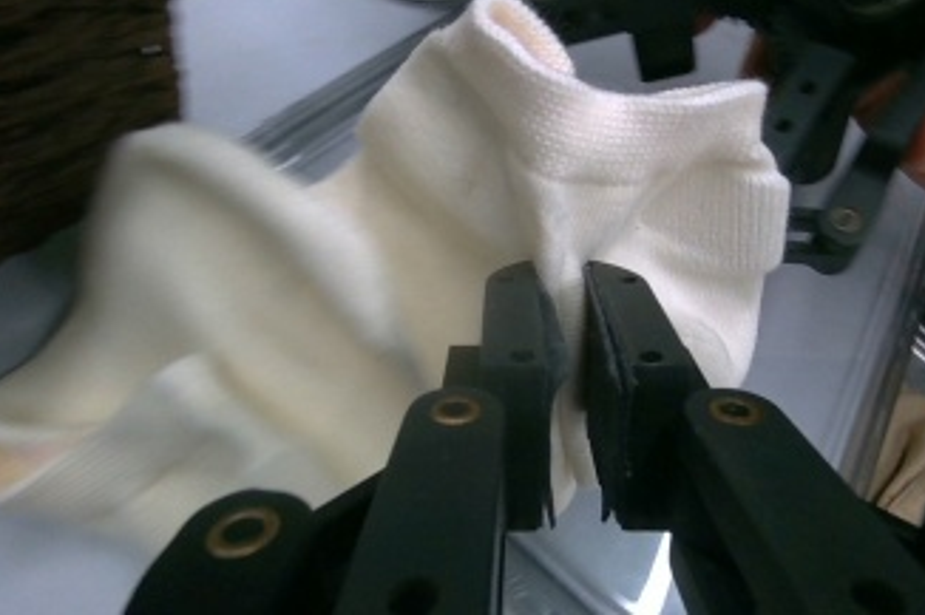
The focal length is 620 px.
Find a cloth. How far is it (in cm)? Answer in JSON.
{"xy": [279, 304], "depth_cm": 10.5}
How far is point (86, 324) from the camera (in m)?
0.116
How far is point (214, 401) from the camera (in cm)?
10.3
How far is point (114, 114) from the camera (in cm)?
12.8
